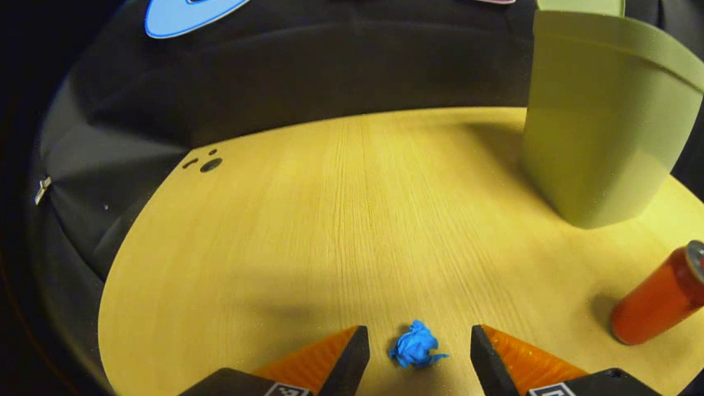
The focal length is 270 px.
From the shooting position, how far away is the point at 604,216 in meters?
0.204

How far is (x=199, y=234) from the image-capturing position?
0.326m

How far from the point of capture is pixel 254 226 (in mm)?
320

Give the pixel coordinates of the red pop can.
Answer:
[667,293]

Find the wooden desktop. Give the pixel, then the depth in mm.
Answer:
(349,223), 299 mm

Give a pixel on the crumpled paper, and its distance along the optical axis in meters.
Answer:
(415,345), 0.160 meters

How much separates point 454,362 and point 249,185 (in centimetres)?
38.7

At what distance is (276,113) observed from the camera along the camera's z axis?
536mm

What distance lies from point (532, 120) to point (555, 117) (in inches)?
2.38

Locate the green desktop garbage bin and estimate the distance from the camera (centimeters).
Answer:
(605, 133), 15.8 centimeters

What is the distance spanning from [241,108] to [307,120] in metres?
0.154

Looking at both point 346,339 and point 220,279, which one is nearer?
point 346,339

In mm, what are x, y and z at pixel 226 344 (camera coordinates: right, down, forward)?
(-129, 148, 191)

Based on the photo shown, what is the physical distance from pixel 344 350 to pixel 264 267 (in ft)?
0.576

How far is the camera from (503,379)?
6.7 centimetres

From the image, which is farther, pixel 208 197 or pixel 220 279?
pixel 208 197

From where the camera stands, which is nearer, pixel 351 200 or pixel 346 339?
pixel 346 339

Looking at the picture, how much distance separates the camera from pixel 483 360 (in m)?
0.094

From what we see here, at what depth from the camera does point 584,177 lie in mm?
202

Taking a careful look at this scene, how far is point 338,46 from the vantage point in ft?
1.356

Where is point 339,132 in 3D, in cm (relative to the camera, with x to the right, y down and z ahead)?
(-2.9, -14.6, 50.6)
